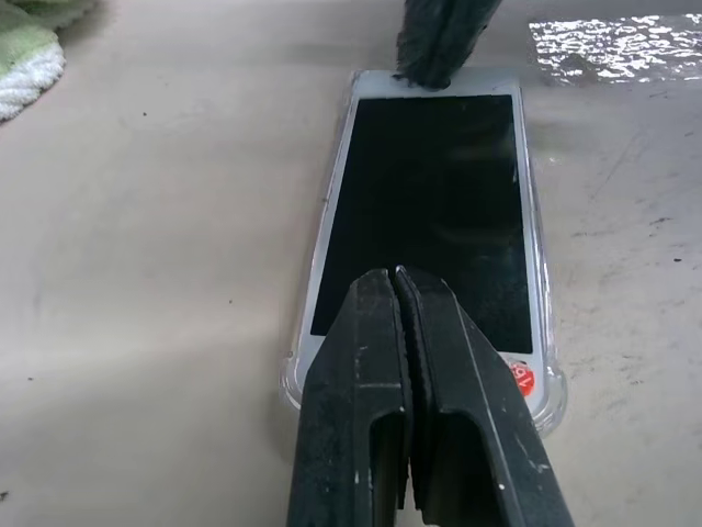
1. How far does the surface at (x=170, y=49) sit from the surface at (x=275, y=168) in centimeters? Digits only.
9.1
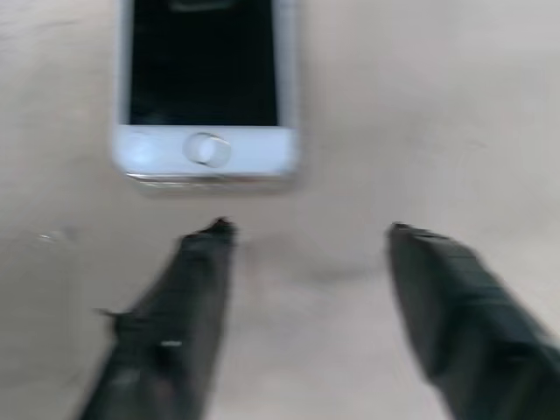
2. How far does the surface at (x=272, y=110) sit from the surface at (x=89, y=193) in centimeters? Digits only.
6.6
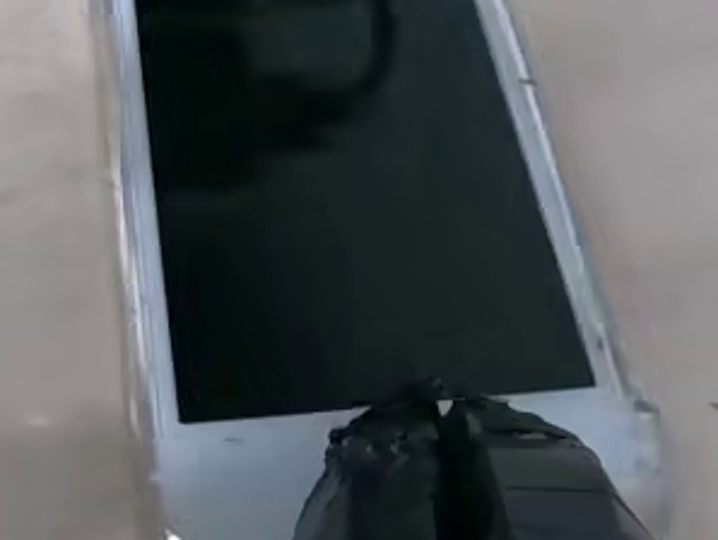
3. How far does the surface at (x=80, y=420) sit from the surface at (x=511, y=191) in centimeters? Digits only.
6.2
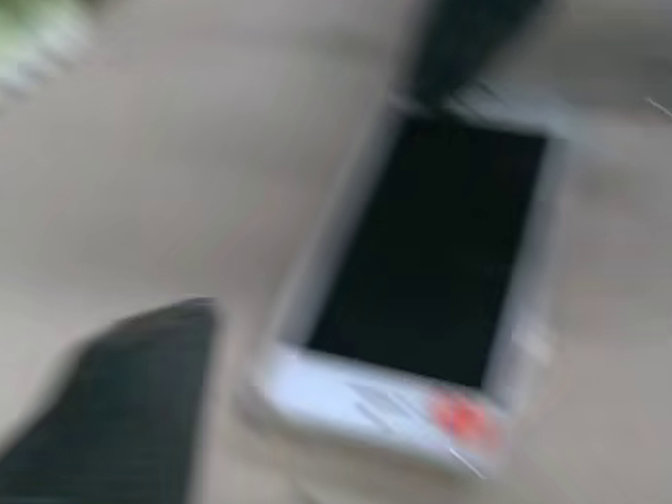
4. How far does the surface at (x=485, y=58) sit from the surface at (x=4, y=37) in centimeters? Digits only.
13.8
